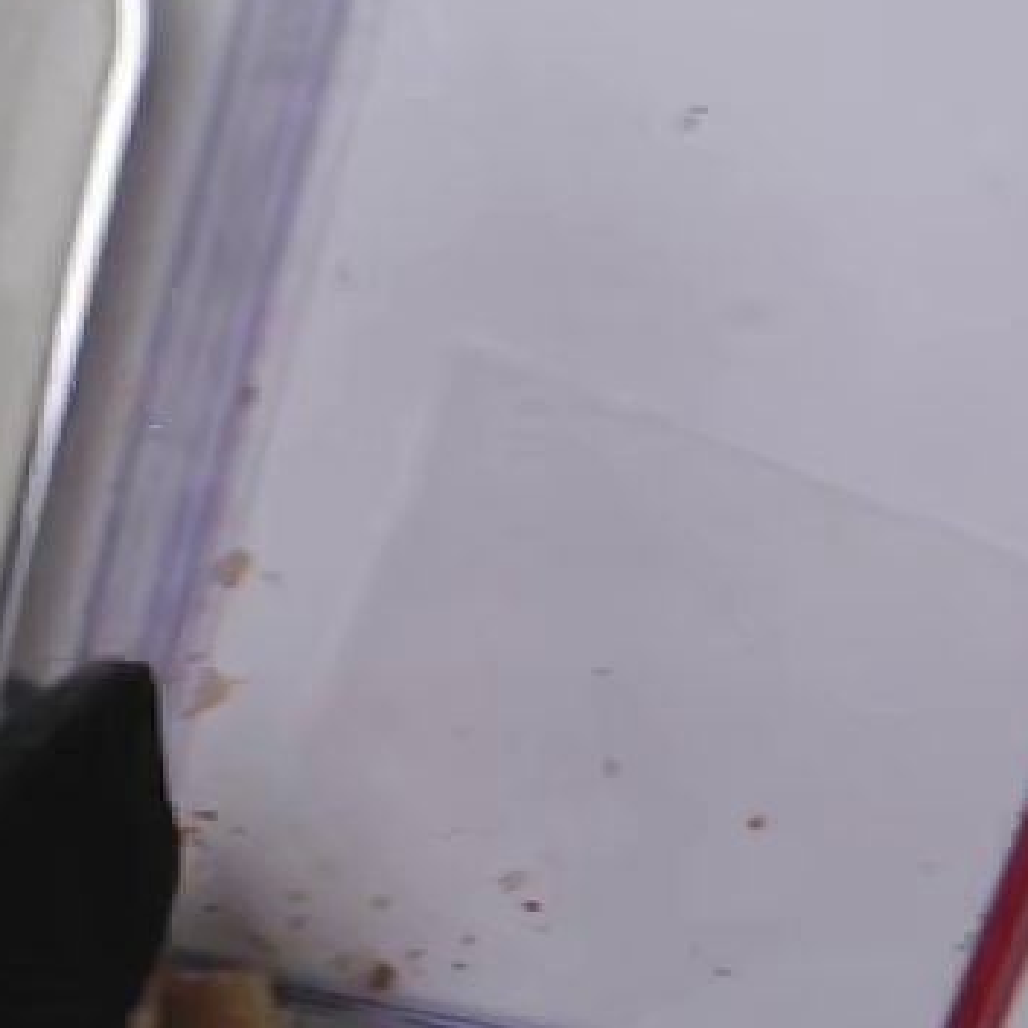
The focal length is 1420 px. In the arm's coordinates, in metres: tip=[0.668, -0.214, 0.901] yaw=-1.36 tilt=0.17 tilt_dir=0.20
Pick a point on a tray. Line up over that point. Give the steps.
Tray: pixel (7, 123)
Going straight down, the gripper lands at: (638, 418)
Error right in the image ≈ -0.101 m
Error up in the image ≈ 0.050 m
Image right, in the arm's axes = (cos(yaw), sin(yaw)) = (cos(-1.36), sin(-1.36)) = (0.209, -0.978)
Image up, in the arm's axes = (-sin(yaw), cos(yaw)) = (0.978, 0.209)
Move = error right × image right + error up × image up = -0.101 × (0.209, -0.978) + 0.050 × (0.978, 0.209) = (0.028, 0.109) m
Goal = tip + move = (0.668, -0.214) + (0.028, 0.109) = (0.696, -0.105) m
Distance to move = √(0.028² + 0.109²) = 0.113 m
Lined up before moving (within 0.02 m)? 0.113 ≥ 0.02, so no
